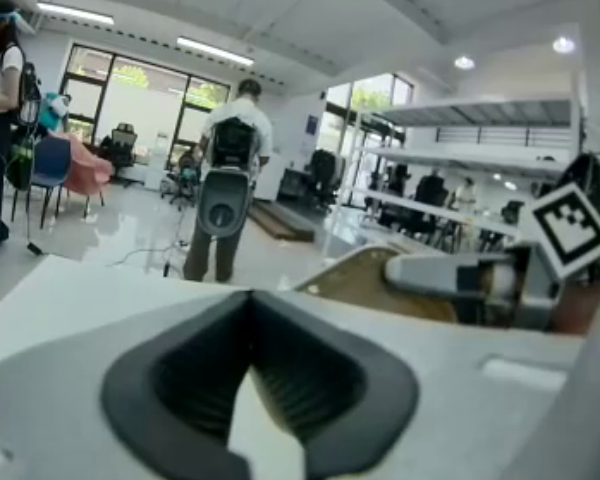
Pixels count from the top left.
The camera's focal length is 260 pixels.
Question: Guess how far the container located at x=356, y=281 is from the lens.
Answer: 0.26 m

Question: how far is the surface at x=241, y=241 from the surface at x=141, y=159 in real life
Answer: 2.60 m

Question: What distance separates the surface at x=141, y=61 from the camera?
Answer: 3.28 m

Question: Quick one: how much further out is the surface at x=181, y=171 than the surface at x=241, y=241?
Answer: 0.56 m

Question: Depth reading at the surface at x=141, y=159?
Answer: 3.98 m

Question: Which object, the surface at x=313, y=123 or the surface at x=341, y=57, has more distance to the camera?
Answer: the surface at x=313, y=123

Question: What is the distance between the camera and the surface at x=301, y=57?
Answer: 3.41 m

